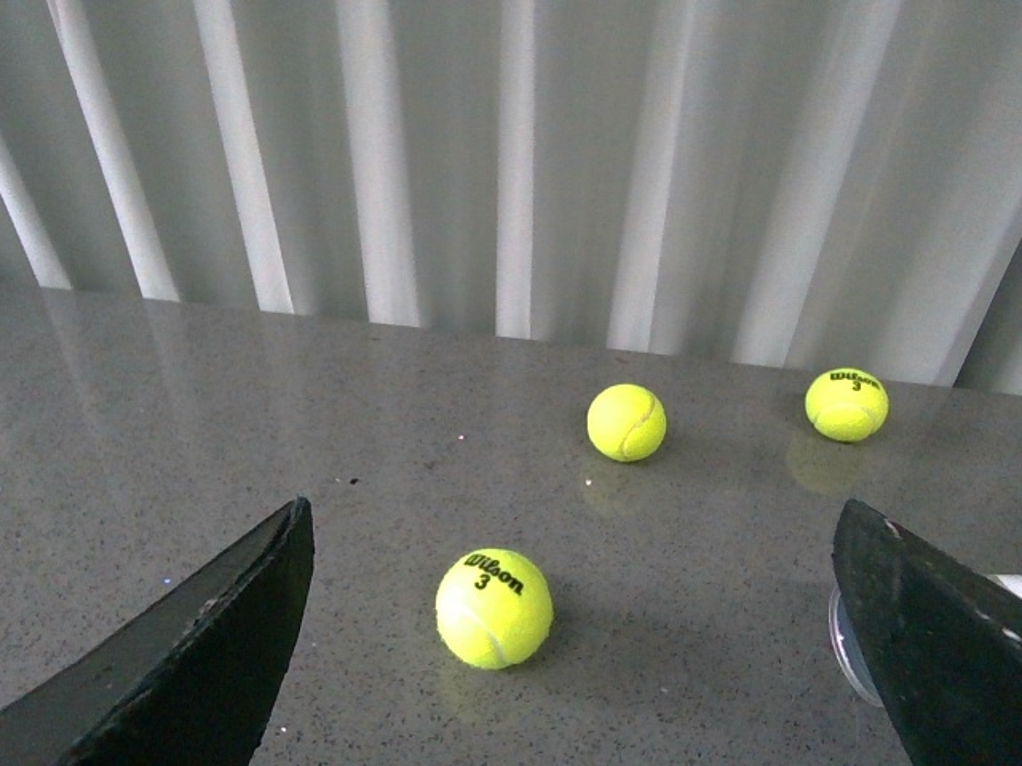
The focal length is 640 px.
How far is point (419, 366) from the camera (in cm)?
69.0
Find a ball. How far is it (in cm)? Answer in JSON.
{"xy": [495, 607], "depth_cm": 34.8}
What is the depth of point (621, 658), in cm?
39.0
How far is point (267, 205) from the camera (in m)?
0.715
